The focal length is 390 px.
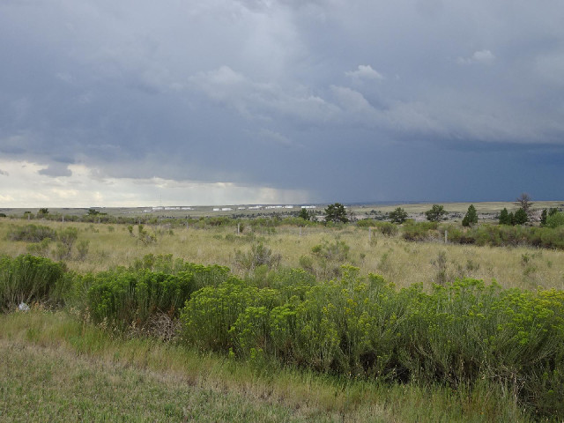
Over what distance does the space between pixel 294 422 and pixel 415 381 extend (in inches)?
74.1

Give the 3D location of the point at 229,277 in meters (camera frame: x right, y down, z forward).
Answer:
(-1.04, 1.30, 7.82)

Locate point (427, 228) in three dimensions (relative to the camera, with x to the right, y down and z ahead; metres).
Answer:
(11.86, 1.40, 32.09)

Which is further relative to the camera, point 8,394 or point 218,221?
point 218,221

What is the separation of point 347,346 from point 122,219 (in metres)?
59.9

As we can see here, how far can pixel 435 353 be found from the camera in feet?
15.4

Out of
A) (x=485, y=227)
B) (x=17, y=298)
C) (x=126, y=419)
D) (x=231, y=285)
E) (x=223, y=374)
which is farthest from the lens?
(x=485, y=227)

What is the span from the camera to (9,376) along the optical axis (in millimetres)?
4398

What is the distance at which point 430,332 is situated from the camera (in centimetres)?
484

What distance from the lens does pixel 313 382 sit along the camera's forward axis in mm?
4535

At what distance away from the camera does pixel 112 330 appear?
6.54 m

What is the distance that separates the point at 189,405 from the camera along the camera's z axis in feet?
12.9

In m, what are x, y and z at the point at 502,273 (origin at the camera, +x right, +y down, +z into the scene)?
(8.41, 2.37, 15.04)

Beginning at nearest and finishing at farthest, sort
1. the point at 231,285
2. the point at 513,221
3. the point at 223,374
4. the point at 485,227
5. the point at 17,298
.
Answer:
the point at 223,374 < the point at 231,285 < the point at 17,298 < the point at 485,227 < the point at 513,221

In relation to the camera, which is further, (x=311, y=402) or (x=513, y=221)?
(x=513, y=221)

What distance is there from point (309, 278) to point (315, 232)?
95.9ft

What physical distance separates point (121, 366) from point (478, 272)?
13.6 meters

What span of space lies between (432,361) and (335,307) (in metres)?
1.39

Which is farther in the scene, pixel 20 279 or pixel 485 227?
pixel 485 227

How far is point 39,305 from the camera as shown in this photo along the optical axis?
27.6 ft

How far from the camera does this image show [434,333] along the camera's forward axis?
15.8 feet

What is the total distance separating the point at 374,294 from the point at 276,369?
6.35ft

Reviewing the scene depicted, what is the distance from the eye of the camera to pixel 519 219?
1939 inches
